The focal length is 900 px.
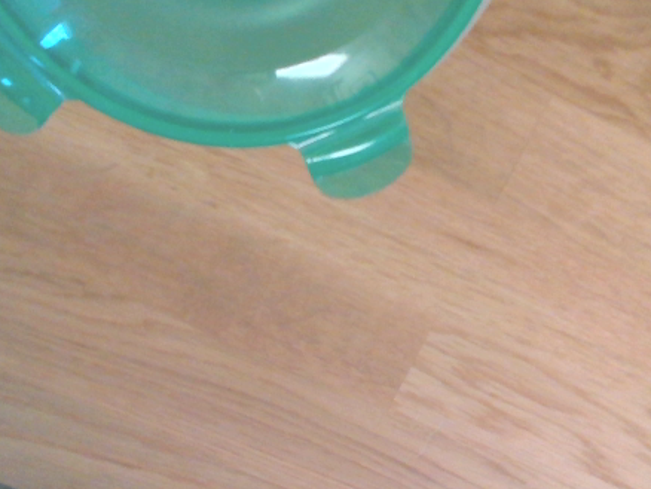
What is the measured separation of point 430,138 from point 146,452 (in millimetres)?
179

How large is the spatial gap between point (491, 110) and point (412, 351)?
105 millimetres

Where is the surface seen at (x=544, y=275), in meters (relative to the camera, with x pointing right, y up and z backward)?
(0.092, -0.013, -0.376)

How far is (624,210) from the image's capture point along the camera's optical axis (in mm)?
371

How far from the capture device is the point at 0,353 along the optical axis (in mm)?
376

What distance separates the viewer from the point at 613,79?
360 millimetres

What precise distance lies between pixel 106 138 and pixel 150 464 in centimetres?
14.0

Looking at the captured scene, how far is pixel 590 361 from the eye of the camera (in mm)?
385

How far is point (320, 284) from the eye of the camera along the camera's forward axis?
14.68 inches

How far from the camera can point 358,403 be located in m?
0.39

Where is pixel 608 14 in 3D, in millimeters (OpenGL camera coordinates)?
(111, 91, -355)

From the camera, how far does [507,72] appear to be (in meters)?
0.36

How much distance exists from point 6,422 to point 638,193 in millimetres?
279

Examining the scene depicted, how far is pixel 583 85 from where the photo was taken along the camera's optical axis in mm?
360

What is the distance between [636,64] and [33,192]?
245mm

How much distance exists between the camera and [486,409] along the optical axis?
38.8 centimetres

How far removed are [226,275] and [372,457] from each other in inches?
4.02

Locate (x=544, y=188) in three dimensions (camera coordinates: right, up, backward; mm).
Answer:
(90, 23, -368)
